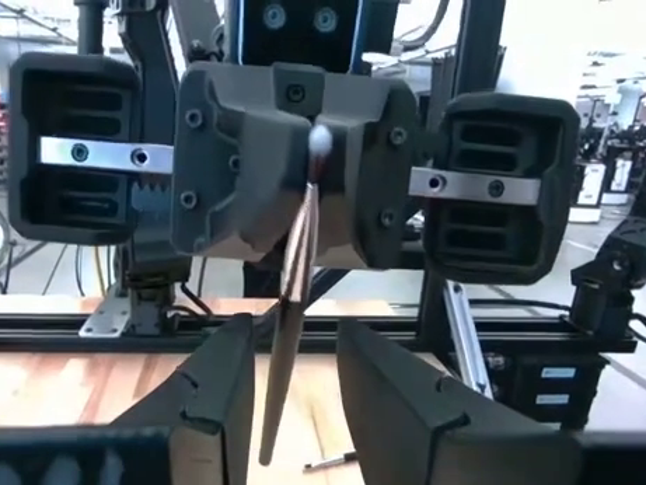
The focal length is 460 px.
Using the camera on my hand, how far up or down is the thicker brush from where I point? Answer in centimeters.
up by 1.8 centimetres
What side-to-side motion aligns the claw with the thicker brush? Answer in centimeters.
left by 0.2 centimetres
